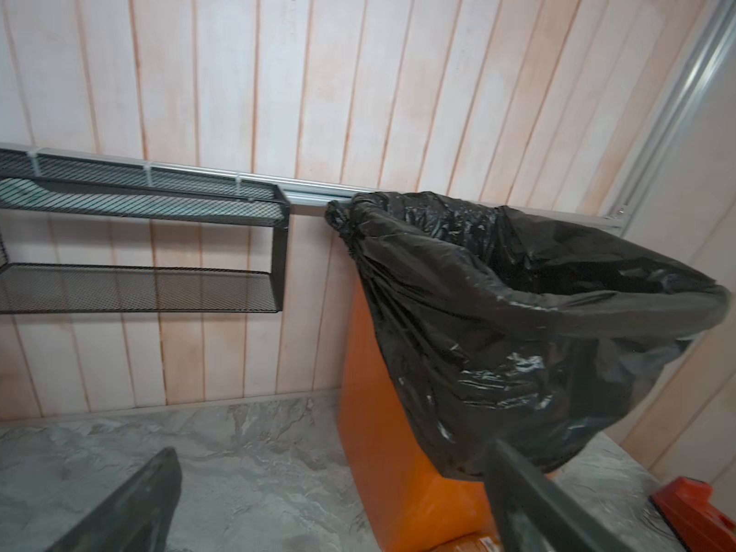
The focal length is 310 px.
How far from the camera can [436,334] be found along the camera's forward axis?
10.64 inches

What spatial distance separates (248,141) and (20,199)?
0.858 ft

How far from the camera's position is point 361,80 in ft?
1.529

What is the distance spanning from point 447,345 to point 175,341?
0.459 m

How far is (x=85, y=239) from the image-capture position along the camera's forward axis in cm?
39.2

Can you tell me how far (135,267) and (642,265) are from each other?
62.2 cm

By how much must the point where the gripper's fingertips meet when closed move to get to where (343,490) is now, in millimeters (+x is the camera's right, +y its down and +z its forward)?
(-26, 250, 367)

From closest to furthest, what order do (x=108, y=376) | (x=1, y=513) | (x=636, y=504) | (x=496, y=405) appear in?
(x=496, y=405) < (x=1, y=513) < (x=108, y=376) < (x=636, y=504)

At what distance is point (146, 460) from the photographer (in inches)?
16.48

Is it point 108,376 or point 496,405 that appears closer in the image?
point 496,405

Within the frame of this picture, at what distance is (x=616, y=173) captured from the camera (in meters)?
0.718

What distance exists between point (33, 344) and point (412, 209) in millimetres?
602

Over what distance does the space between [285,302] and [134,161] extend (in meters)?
0.297

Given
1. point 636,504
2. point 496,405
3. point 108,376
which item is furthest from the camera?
point 636,504

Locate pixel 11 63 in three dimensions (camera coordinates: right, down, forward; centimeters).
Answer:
(-39.2, -22.0, 30.3)

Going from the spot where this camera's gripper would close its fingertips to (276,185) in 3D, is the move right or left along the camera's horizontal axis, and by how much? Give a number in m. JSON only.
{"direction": "left", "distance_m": 0.115}

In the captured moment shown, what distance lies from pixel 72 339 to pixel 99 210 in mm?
298

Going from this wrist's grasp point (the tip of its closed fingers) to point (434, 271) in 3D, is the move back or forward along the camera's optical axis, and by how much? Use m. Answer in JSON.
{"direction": "forward", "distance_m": 0.165}

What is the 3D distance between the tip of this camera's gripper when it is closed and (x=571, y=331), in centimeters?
20.3

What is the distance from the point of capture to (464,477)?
307 millimetres

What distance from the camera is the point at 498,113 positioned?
57.3 cm

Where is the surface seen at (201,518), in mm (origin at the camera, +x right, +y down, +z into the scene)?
(-220, 300, 377)

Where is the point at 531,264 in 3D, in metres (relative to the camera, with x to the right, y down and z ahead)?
(0.235, -0.014, 0.484)

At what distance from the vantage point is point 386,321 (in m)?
0.343

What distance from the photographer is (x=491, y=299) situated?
0.219 m

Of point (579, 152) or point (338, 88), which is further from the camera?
point (579, 152)

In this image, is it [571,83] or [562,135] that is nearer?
[571,83]
